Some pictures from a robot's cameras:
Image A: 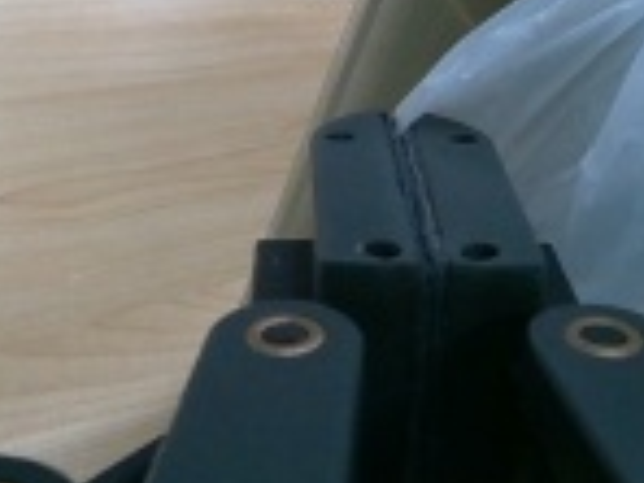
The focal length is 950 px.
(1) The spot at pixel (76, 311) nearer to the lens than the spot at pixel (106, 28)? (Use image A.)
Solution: Yes
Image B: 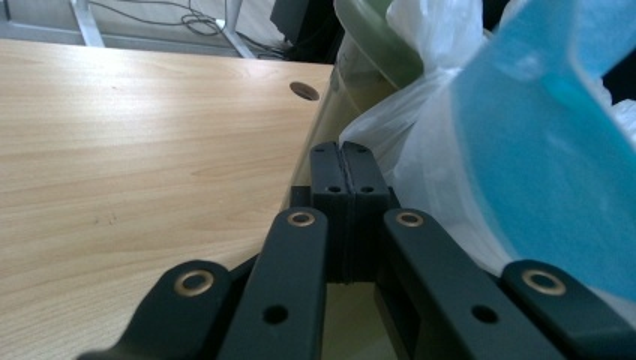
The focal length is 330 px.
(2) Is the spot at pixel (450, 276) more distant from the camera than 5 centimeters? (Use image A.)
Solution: Yes
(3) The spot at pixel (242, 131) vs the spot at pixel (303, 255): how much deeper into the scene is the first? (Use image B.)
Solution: 29.8 centimeters
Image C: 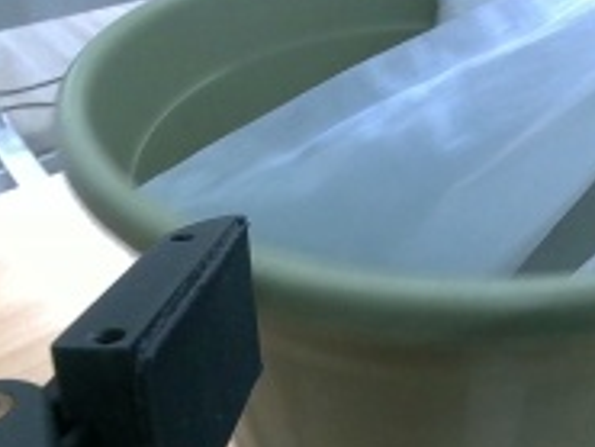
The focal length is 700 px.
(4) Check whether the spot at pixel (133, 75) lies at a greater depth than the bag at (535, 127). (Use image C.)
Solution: Yes
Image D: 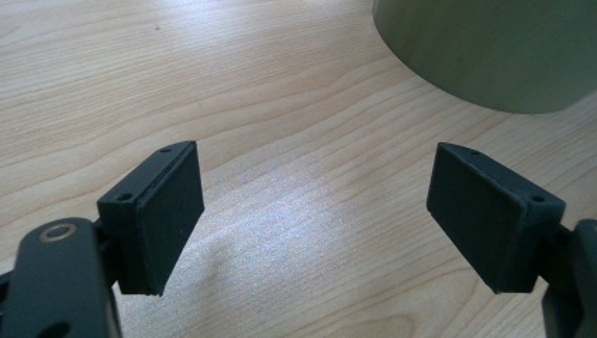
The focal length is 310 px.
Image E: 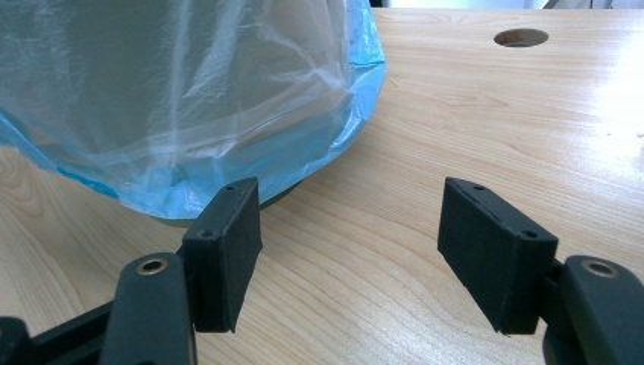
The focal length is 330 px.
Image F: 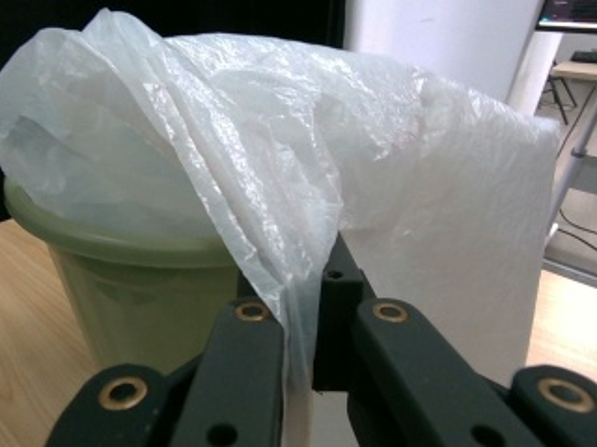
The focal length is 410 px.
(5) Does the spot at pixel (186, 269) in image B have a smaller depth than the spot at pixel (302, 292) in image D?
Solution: Yes
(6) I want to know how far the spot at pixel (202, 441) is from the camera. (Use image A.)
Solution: 6.5 centimeters
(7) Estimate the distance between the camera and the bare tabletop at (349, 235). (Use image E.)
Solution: 19.8 centimeters
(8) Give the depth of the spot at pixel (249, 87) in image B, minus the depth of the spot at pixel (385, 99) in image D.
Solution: 25.7 centimeters
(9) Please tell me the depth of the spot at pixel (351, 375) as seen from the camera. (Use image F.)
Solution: 7.8 centimeters
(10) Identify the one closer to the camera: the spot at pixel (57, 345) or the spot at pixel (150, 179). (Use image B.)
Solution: The spot at pixel (57, 345)
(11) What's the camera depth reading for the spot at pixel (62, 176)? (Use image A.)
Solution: 32.1 centimeters
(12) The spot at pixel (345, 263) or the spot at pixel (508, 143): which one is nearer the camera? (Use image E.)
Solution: The spot at pixel (345, 263)
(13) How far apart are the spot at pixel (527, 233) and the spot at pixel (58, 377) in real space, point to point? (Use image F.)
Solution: 35.1 centimeters
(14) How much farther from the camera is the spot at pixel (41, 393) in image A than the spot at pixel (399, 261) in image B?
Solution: 19.3 centimeters
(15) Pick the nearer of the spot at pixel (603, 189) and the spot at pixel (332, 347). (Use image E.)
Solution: The spot at pixel (332, 347)
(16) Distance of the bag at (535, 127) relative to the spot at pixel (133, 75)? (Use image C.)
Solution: 12.7 centimeters
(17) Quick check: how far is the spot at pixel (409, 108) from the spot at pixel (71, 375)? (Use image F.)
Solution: 33.1 centimeters
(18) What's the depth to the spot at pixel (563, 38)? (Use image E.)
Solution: 32.1 centimeters
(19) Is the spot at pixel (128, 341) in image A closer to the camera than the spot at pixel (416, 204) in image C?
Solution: No
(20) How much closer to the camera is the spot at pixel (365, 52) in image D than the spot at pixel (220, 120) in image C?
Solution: 7.3 centimeters
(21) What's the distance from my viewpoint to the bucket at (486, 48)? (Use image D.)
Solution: 16.2 centimeters
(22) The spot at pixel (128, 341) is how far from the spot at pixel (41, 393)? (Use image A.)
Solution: 3.2 centimeters
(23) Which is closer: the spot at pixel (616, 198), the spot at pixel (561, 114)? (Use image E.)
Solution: The spot at pixel (616, 198)
